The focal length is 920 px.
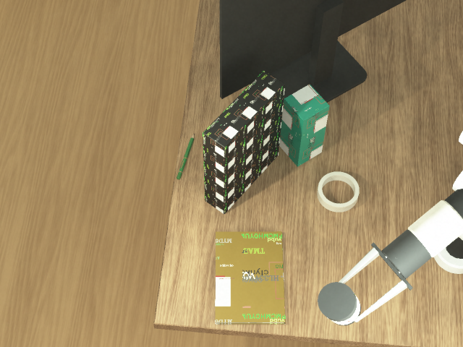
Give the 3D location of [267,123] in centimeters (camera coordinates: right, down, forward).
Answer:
(7.7, -10.8, 197.6)

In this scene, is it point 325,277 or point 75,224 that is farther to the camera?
point 75,224

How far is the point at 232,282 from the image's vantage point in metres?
1.987

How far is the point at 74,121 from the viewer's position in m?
3.197

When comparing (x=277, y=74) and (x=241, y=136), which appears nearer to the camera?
(x=241, y=136)

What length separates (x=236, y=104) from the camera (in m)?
1.900

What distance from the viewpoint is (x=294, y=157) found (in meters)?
2.136

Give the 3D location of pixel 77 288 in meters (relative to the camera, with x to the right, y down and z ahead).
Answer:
(-0.479, 0.360, 2.868)

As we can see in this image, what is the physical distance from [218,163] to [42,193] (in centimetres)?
128.1

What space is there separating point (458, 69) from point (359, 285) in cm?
65.7

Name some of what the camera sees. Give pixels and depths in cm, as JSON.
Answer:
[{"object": "box", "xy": [242, 142], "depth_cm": 191.5}, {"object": "bottle", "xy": [338, 303], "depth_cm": 146.3}]

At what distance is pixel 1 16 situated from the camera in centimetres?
344.1

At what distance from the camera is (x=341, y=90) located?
2256mm

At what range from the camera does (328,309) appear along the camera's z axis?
1.464 meters

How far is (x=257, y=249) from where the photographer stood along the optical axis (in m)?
2.029

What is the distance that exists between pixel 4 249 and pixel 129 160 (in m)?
0.508

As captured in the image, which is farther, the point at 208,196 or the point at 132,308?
the point at 132,308

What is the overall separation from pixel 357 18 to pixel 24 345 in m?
1.403
